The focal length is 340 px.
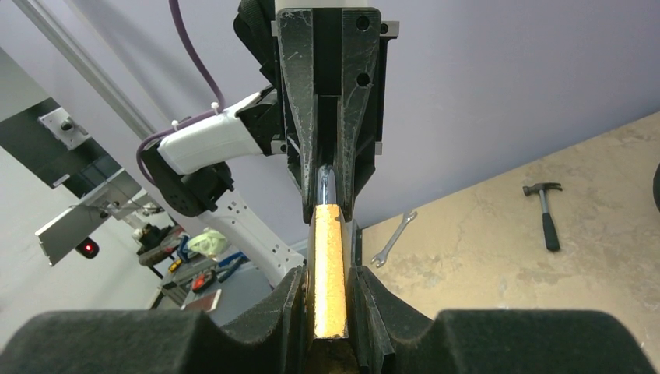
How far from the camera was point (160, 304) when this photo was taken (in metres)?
2.828

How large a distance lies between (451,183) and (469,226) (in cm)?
16.0

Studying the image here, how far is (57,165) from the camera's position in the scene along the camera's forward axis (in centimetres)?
105.8

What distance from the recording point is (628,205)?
544 millimetres

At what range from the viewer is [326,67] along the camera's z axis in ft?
0.641

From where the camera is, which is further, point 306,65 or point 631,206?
point 631,206

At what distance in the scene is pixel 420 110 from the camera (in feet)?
2.409

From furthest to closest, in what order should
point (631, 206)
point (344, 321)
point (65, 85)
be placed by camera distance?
point (65, 85)
point (631, 206)
point (344, 321)

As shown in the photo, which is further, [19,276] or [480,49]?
[19,276]

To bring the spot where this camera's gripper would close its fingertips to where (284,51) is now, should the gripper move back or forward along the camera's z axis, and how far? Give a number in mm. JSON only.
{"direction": "forward", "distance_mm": 49}

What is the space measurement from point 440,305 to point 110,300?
9.064ft

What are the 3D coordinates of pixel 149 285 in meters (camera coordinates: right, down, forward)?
(-1.576, 0.797, 2.828)

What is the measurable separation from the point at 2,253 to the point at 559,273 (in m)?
2.889

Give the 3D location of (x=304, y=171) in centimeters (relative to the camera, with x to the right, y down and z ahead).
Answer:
(-1.6, -1.0, 17.2)

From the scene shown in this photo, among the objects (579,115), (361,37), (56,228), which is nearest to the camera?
(361,37)

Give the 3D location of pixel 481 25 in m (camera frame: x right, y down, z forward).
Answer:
(0.275, -0.313, 0.634)

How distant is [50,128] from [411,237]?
114.1cm

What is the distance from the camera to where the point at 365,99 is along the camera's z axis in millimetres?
192

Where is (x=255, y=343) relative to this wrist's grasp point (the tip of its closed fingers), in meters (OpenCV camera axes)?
(-0.008, -0.017, -0.104)

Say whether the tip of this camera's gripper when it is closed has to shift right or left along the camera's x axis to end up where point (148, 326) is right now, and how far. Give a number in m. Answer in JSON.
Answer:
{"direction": "left", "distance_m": 0.016}

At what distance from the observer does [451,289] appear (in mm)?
599

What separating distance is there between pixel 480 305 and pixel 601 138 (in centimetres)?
44.8

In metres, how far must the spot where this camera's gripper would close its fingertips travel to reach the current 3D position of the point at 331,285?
0.047

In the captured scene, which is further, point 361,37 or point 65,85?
point 65,85

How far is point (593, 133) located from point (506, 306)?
46.6cm

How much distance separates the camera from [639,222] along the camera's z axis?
1.682 feet

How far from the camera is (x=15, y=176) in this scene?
7.451 feet
